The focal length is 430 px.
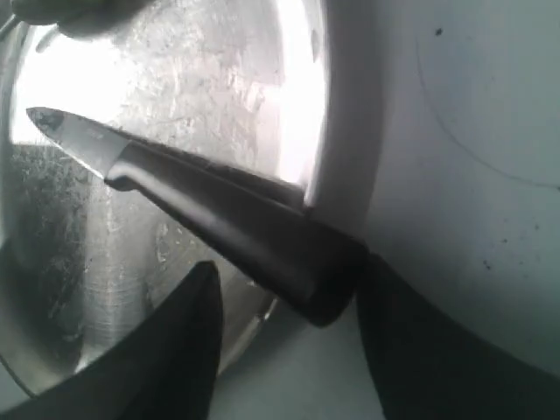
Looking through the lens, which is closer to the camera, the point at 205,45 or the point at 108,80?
the point at 205,45

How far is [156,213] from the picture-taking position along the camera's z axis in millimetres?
171

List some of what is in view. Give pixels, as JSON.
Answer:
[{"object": "knife", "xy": [219, 210]}]

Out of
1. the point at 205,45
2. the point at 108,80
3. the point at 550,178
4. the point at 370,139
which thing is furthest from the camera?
the point at 108,80

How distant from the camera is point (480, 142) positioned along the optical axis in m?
0.11

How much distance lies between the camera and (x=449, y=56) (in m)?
0.12

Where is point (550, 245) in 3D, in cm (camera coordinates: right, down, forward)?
(6.3, 1.3, 10.2)

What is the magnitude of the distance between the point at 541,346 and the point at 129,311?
14.2 cm

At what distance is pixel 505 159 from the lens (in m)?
0.11

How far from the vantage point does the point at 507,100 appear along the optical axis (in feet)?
0.36

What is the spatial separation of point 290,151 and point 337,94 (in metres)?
0.02

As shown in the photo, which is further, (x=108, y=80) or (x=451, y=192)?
(x=108, y=80)

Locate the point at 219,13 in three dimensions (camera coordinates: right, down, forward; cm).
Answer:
(-2.3, -6.7, 16.4)

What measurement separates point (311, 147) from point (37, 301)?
0.16 metres

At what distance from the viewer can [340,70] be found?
0.442 ft

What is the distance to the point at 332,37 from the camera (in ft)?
0.45

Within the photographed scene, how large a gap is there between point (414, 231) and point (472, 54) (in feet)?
0.16

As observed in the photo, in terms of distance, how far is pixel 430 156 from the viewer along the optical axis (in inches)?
4.65
